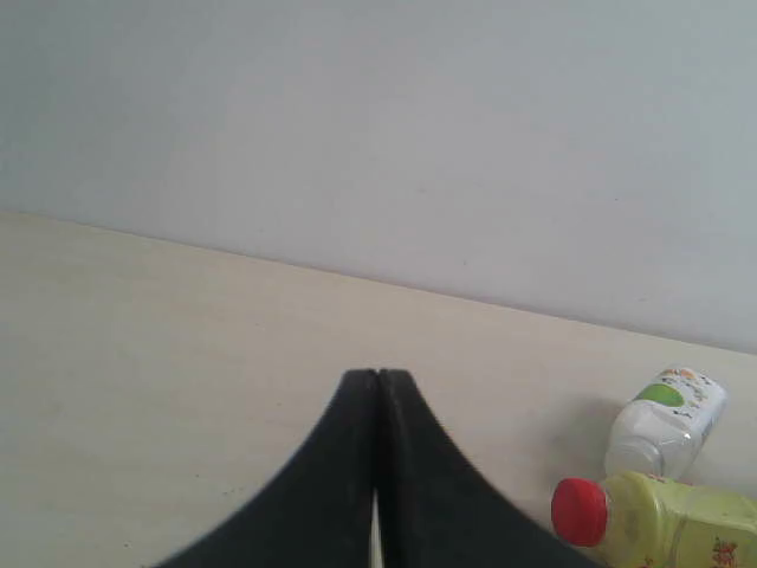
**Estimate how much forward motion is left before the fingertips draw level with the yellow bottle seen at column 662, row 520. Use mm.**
173 mm

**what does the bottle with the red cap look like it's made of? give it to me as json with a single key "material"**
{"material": "plastic"}

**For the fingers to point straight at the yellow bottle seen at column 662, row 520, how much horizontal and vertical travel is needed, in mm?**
right 169 mm, then down 198 mm

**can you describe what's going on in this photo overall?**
a mostly empty pale wooden-looking surface meets a plain light wall at the back. two bottles lie on their sides in the lower right, one yellowish with a red cap and one whitish with a green patch. a dark pointed shape, probably part of the gripper, sticks up from the bottom middle.

